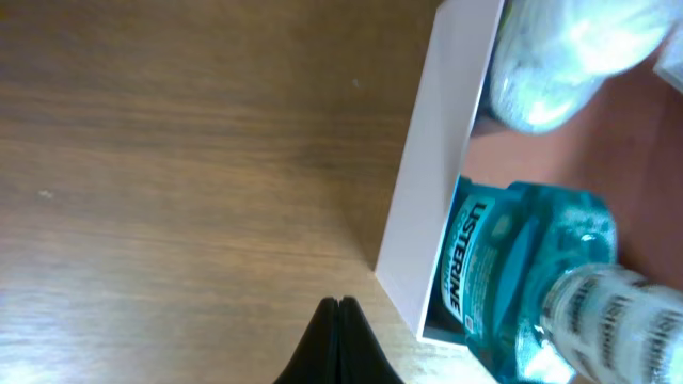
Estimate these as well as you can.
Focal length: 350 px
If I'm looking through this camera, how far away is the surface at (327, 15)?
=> It's about 228 mm away.
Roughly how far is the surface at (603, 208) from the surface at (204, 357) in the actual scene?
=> About 246 mm, straight-line.
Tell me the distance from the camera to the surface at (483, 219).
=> Its depth is about 141 mm.
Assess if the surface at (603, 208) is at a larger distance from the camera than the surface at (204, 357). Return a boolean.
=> False
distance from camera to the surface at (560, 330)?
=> The camera is 102 mm from the surface at (560, 330).
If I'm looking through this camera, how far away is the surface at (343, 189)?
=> Looks like 239 mm.
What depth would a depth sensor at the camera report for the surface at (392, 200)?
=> The camera is 244 mm from the surface at (392, 200).
